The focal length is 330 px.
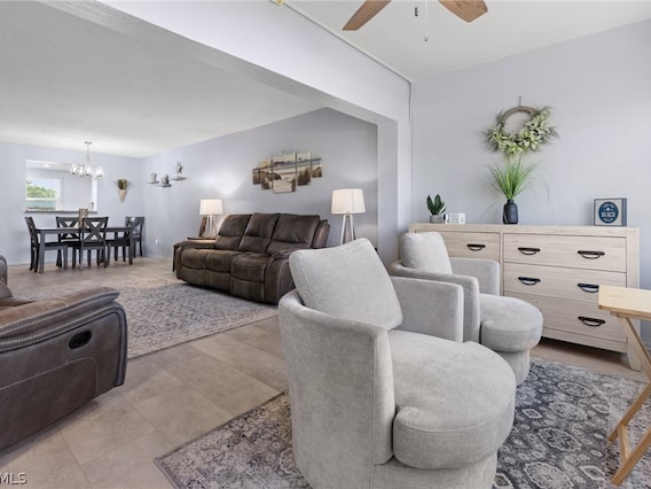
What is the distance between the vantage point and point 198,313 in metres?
3.34

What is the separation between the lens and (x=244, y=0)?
2.10 meters

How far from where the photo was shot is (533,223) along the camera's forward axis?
3112 mm

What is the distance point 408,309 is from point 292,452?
0.83 m

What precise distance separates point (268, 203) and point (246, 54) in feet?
10.7

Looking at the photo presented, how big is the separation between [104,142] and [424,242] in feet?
22.6

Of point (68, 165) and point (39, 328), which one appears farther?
point (68, 165)

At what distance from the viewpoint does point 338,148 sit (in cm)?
443

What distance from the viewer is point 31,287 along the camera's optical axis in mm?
4350

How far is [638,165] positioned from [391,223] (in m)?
1.99

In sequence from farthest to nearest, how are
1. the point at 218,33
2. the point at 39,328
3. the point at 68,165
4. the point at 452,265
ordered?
the point at 68,165, the point at 452,265, the point at 218,33, the point at 39,328

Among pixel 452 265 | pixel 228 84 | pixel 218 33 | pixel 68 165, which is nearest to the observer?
pixel 218 33

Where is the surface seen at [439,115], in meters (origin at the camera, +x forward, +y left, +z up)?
(3.60, -1.20, 1.37)

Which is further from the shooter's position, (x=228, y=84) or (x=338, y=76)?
(x=228, y=84)

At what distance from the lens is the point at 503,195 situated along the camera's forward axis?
10.7ft

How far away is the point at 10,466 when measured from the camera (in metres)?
1.25

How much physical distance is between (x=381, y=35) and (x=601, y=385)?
2.89m

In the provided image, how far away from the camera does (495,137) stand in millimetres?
3215

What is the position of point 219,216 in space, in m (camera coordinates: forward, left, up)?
(6.14, 1.99, 0.52)

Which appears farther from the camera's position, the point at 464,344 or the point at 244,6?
the point at 244,6

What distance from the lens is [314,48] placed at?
2.60 metres

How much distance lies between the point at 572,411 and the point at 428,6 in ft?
8.72

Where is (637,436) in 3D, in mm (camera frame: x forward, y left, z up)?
(1536, -1374, -847)
